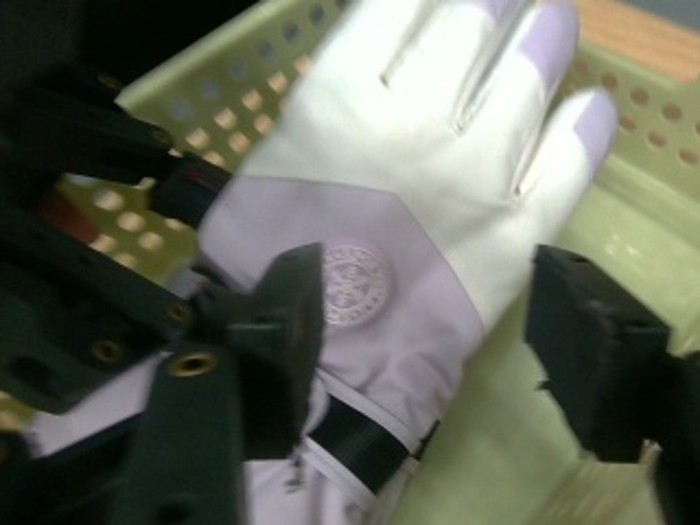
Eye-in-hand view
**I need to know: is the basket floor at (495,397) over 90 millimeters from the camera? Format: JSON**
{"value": true}

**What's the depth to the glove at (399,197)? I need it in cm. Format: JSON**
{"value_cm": 14.4}

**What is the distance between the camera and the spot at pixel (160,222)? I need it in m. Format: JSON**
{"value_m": 0.223}

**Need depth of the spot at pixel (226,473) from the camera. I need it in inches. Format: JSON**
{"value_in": 2.0}

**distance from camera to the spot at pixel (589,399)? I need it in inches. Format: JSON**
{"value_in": 2.9}

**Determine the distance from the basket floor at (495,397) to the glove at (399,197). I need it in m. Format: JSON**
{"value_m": 0.092}

